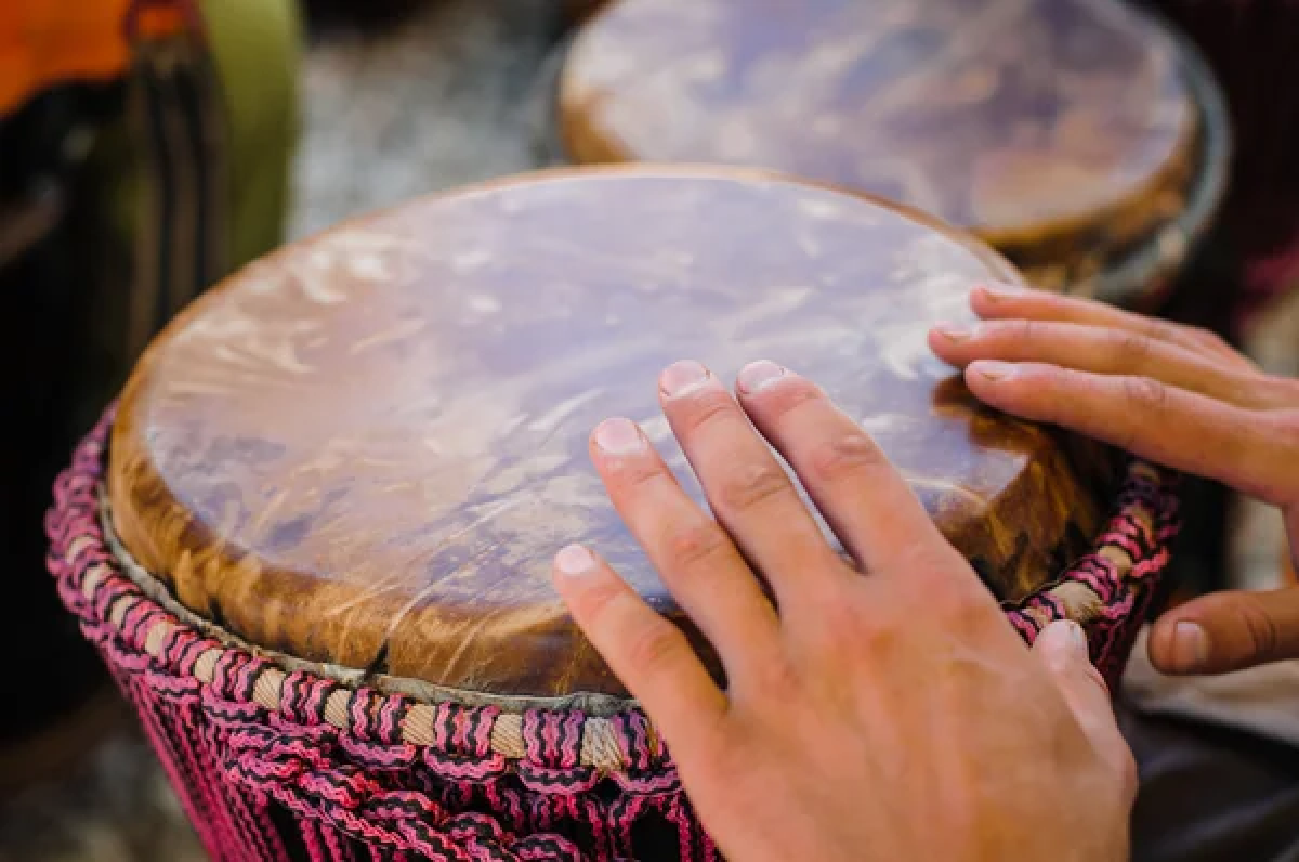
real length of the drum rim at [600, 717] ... 32 centimeters
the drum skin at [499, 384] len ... 29 centimeters
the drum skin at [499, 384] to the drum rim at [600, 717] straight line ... 13 centimeters
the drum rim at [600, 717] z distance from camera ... 52 centimeters
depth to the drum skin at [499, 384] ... 60 centimeters
